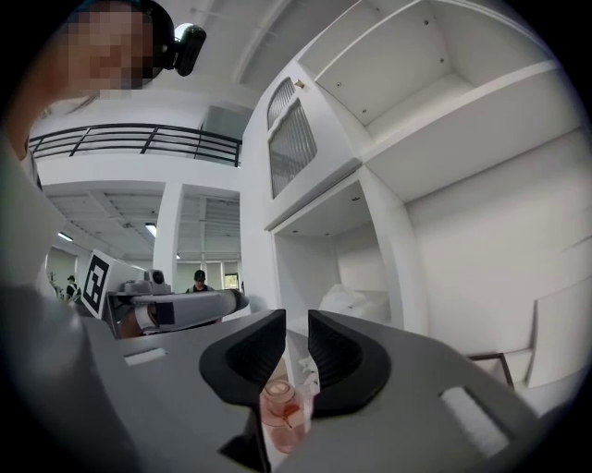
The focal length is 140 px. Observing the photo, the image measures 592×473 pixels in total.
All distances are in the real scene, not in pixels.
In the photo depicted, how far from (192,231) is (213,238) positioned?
2.323 ft

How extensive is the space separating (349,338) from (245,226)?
5.264 ft

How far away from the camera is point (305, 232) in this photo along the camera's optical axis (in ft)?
1.291

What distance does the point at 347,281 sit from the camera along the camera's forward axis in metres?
0.448

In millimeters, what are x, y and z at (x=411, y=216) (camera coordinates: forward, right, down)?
(305, 300, -57)

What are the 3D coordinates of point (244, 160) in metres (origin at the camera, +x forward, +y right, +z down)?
(1.815, -0.758, -1.142)

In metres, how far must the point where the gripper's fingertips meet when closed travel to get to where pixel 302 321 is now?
0.262

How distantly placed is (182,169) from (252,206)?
1233mm

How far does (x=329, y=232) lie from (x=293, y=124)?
1.065 feet

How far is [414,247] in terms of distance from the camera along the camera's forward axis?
0.253 meters

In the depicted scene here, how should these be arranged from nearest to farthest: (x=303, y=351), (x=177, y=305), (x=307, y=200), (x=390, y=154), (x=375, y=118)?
(x=177, y=305), (x=390, y=154), (x=307, y=200), (x=303, y=351), (x=375, y=118)

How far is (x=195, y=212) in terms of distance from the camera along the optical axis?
2.207 meters

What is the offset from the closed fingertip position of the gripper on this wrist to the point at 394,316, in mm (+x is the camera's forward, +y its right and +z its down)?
(24, 121, 38)

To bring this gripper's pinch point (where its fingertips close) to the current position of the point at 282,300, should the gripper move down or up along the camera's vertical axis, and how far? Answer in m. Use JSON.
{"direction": "down", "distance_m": 0.104}

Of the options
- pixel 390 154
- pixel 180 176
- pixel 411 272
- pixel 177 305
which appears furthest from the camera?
pixel 180 176

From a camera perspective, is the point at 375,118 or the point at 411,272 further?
the point at 375,118

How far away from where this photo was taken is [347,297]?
24.9cm

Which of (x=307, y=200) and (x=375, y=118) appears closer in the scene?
(x=307, y=200)

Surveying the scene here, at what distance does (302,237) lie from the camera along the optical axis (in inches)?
16.86

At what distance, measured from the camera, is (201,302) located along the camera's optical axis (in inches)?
4.22

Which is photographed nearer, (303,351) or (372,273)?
(303,351)

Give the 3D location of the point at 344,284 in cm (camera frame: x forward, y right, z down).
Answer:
(45.7, 16.6, 15.9)

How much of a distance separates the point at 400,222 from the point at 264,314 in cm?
25.4

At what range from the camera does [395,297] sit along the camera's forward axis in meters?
0.134

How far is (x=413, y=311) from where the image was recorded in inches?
5.86

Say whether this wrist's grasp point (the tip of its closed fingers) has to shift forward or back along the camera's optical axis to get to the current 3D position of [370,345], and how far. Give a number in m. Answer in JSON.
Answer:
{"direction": "back", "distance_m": 0.054}

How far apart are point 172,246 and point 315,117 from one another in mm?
1688
